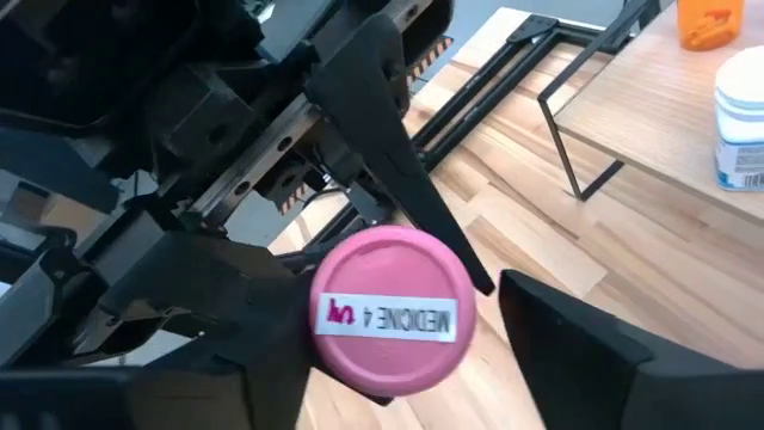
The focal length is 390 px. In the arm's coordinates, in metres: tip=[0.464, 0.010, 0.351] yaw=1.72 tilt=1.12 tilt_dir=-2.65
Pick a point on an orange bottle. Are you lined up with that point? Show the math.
Orange bottle: at (704, 29)
Spot straight below the gripper: (416, 283)
Offset right in the picture ≈ 0.173 m
Offset up in the picture ≈ 0.254 m
Picture right, in the arm's axes = (cos(yaw), sin(yaw)) = (cos(1.72), sin(1.72)) = (-0.149, 0.989)
Picture up, in the arm's axes = (-sin(yaw), cos(yaw)) = (-0.989, -0.149)
Move = offset right * picture right + offset up * picture up = 0.173 * (-0.149, 0.989) + 0.254 * (-0.989, -0.149) = (-0.277, 0.133) m
New position = tip + move = (0.464, 0.010) + (-0.277, 0.133) = (0.187, 0.143) m
Distance to move = sqrt((-0.277)^2 + 0.133^2) = 0.307 m
Lined up (within 0.02 m)? 0.307 >= 0.02, so no
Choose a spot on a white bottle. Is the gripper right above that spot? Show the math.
White bottle: at (738, 94)
Spot straight below the gripper: (416, 283)
Offset right in the picture ≈ 0.134 m
Offset up in the picture ≈ 0.127 m
Picture right, in the arm's axes = (cos(yaw), sin(yaw)) = (cos(1.72), sin(1.72)) = (-0.149, 0.989)
Picture up, in the arm's axes = (-sin(yaw), cos(yaw)) = (-0.989, -0.149)
Move = offset right * picture right + offset up * picture up = 0.134 * (-0.149, 0.989) + 0.127 * (-0.989, -0.149) = (-0.146, 0.114) m
New position = tip + move = (0.464, 0.010) + (-0.146, 0.114) = (0.318, 0.124) m
Distance to move = sqrt((-0.146)^2 + 0.114^2) = 0.185 m
Lined up (within 0.02 m)? 0.185 >= 0.02, so no
